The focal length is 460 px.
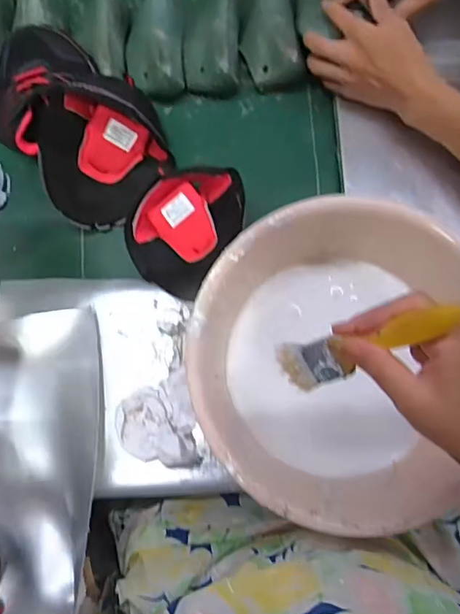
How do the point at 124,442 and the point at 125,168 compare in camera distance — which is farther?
the point at 125,168

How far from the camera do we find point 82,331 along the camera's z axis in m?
0.530

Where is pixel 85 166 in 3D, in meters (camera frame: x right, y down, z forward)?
(-0.175, -0.171, 0.580)

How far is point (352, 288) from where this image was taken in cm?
52.6

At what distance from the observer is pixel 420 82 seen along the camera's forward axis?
52.5 centimetres

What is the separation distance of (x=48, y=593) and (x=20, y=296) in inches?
13.09

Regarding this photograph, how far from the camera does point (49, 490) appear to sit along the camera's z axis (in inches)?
20.01

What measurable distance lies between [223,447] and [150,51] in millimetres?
517

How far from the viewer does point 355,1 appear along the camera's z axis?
1.847 ft

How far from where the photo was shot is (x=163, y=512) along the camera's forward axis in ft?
1.759

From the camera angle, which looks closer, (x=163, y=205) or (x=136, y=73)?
(x=163, y=205)

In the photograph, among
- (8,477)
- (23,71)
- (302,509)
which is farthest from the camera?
(23,71)

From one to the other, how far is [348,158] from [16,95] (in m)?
0.424

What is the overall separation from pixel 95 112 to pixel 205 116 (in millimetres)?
155

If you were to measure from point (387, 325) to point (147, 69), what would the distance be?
1.661 ft

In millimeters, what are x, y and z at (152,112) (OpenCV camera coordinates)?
(-95, -240, 588)

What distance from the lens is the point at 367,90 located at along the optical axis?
57.5 centimetres

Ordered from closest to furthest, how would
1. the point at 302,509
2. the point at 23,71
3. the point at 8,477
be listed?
the point at 302,509 < the point at 8,477 < the point at 23,71

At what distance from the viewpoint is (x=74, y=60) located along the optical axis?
596mm

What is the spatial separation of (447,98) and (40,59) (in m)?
0.480

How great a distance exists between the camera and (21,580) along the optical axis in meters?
0.480

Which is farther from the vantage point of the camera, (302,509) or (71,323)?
(71,323)

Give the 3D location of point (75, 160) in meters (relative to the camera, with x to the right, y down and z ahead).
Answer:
(-0.185, -0.174, 0.572)
